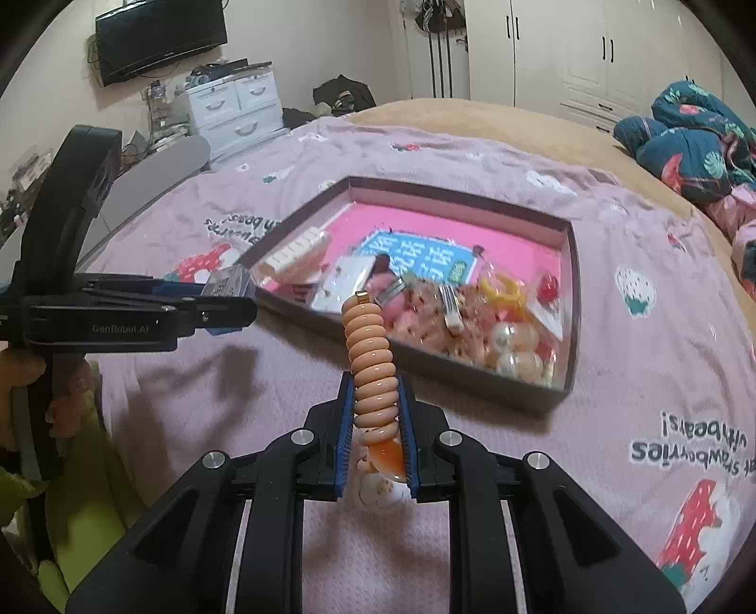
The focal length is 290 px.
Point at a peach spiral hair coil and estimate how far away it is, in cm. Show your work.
Position in the image: (376, 397)
Endpoints: (355, 389), (398, 384)
Span in pixels = sqrt((398 - 355)**2 + (389 - 384)**2) = 43 px
Actual span ~ 1.7 cm
Depth = focal length * actual span / span in pixels = 290 * 1.7 / 43 = 11.5 cm
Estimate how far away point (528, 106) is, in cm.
171.0
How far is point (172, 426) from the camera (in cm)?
17.9
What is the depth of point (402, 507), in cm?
14.0
